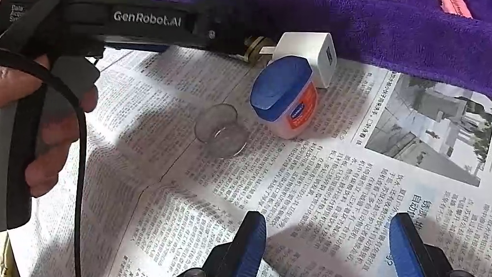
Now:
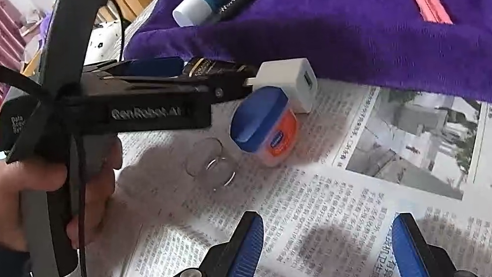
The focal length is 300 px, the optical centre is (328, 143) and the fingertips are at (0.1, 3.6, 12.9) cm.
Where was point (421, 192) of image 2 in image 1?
[439, 176]
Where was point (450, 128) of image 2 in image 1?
[469, 118]
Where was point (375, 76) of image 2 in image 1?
[395, 61]
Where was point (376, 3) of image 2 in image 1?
out of view
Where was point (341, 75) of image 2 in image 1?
[361, 56]
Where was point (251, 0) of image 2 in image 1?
out of view
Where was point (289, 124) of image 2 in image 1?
[310, 97]
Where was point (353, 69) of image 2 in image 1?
[373, 51]
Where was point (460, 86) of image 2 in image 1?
[477, 82]
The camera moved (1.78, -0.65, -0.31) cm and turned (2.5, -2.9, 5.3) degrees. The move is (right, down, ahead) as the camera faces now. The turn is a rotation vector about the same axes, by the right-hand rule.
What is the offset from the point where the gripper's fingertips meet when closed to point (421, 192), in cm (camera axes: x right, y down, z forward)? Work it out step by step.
Same point in image 1: (439, 176)
Lens distortion: too large to triangulate
Estimated depth ≈ 13.5 cm
Right of the camera ≈ 4.4 cm
Down from the camera ≈ 2.3 cm
From the fingertips = (right, down, depth) - fingertips = (4.4, 2.3, 13.5) - (0.1, 3.6, 12.9) = (4.3, -1.3, 0.6) cm
Would closing now pinch that exact spot? maybe
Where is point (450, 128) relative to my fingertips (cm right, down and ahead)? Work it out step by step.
Same point in image 1: (469, 118)
Lens distortion: too large to triangulate
Estimated depth ≈ 14.8 cm
Right of the camera ≈ 6.4 cm
Down from the camera ≈ -0.8 cm
From the fingertips = (right, down, depth) - fingertips = (6.4, -0.8, 14.8) - (0.1, 3.6, 12.9) = (6.3, -4.4, 1.9) cm
Would closing now pinch that exact spot? no
